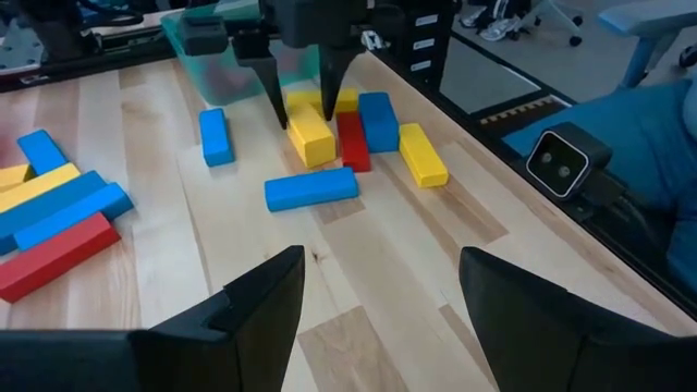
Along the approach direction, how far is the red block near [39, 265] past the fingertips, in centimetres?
11.4 cm

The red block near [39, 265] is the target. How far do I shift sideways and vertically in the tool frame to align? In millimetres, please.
left by 226 mm / down by 70 mm

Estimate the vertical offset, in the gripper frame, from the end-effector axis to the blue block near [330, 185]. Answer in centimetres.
down by 3.3 cm

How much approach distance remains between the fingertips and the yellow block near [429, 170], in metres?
0.194 m

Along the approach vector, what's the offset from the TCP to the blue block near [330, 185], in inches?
7.1 in

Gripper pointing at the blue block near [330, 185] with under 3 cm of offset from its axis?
no

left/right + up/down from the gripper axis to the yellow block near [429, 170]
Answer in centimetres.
right by 5.5 cm / down by 2.4 cm

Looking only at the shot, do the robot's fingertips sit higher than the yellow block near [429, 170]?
no

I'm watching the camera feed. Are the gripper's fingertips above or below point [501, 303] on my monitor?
above

